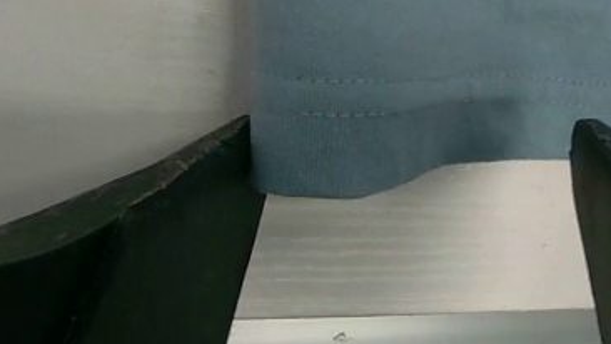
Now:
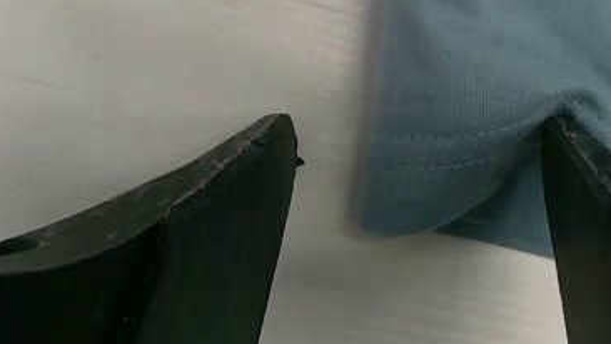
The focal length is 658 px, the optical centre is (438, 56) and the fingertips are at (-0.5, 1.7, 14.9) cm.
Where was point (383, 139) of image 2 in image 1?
[270, 78]
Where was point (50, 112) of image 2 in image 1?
out of view
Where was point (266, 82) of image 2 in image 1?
[120, 14]
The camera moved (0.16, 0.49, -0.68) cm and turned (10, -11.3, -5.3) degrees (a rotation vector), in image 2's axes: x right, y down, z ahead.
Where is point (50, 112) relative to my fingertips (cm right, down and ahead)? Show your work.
Match in image 1: out of view, so can't triangulate
Depth by eye ≈ 14.1 cm
Right of the camera = (x - centre x) × depth / focal length = (50 - 438) × 14.1 / 658 = -8.3 cm
Down from the camera = (y - centre y) × depth / focal length = (112 - 56) × 14.1 / 658 = 1.2 cm
Offset = (right, down, depth) - fingertips = (-8.3, 1.2, 14.1) - (-0.5, 1.7, 14.9) = (-7.8, -0.5, -0.8) cm
Is that point where the fingertips would close? no
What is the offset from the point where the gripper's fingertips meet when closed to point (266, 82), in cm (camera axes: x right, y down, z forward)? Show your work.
Match in image 1: (120, 14)
Lens distortion: small
Corrected for the turn = (120, 14) rotated by (-10, 11.3, 5.3) degrees = (267, 107)
Parallax in y = 107 - 82 = 25 px
Pixels from centre = 107 - 56 = 51 px
Depth = (focal length × move down - pixels from centre × move ahead) / parallax = (658 × 0.49 - 51 × (-0.68)) / 25 = (322.42 - (-34.68)) / 25 = 357.1 / 25 = 14.3 cm
Right of the camera = (x - centre x) × depth / focal length = (266 - 438) × 14.3 / 658 = -3.7 cm
Down from the camera = (y - centre y) × depth / focal length = (82 - 56) × 14.3 / 658 = 0.6 cm
Offset = (right, down, depth) - fingertips = (-3.7, 0.6, 14.3) - (-0.5, 1.7, 14.9) = (-3.2, -1.1, -0.6) cm
Is that point where the fingertips would close? maybe
